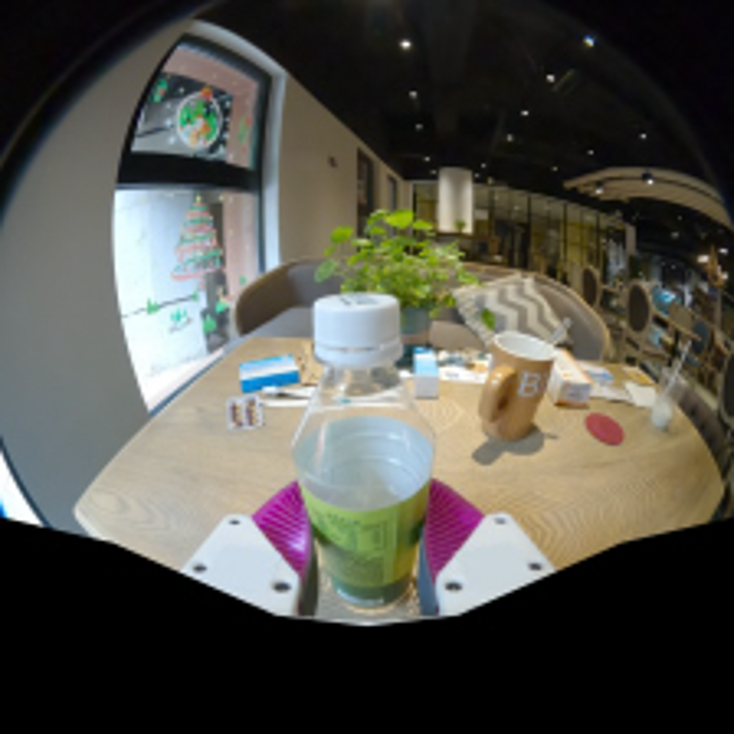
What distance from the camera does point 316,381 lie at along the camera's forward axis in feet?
1.585

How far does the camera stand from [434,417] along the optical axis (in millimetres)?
403

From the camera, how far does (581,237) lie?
4.549 m

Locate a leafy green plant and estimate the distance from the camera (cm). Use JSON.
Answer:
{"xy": [401, 257], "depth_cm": 49.0}

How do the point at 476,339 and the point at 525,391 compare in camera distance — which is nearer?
the point at 525,391

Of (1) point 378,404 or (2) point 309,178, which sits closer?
(1) point 378,404

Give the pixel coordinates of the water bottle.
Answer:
(362, 460)

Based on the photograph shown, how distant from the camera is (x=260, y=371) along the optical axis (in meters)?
0.468

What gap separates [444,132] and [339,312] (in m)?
4.896

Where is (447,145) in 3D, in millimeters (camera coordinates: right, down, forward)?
(1357, -3800, 3696)

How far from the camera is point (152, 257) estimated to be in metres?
0.847

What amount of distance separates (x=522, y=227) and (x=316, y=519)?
6613 mm

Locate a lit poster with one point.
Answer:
(181,126)

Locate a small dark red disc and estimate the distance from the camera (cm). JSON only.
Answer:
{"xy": [607, 427], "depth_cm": 34.8}

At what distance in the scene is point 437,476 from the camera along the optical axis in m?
0.301

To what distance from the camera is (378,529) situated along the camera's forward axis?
9.1 centimetres

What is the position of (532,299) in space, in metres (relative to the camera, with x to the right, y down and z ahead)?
(0.811, -0.325, 1.227)

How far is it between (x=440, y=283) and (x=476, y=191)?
6.033 metres

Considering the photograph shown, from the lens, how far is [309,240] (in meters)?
2.144

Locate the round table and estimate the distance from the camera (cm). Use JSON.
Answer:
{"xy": [181, 460], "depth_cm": 29.9}

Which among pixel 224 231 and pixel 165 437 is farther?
pixel 224 231

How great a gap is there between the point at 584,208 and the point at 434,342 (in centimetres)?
647.9

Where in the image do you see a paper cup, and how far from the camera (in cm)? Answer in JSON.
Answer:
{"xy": [519, 381], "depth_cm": 30.5}
